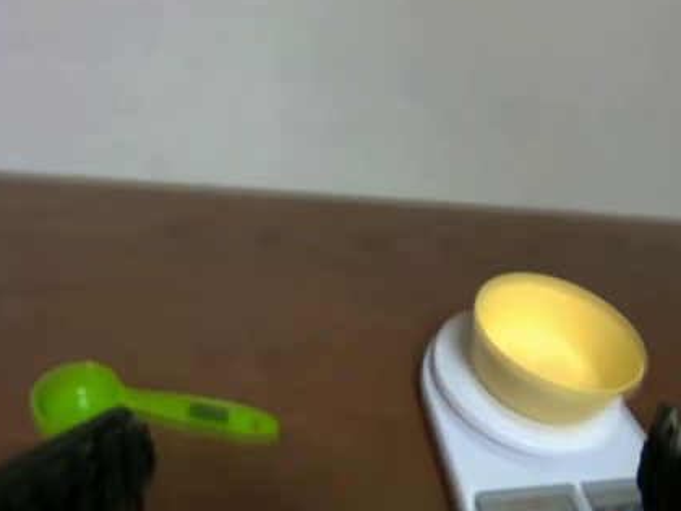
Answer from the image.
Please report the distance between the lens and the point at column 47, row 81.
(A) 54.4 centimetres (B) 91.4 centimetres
A
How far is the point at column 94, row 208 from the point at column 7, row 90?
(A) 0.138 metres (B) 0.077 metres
A
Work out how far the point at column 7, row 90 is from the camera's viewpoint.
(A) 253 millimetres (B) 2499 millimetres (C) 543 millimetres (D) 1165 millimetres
C
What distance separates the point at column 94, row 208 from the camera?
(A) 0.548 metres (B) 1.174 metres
A
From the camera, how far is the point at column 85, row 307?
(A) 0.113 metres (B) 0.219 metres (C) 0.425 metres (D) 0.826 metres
C
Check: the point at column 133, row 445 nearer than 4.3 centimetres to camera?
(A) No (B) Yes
A
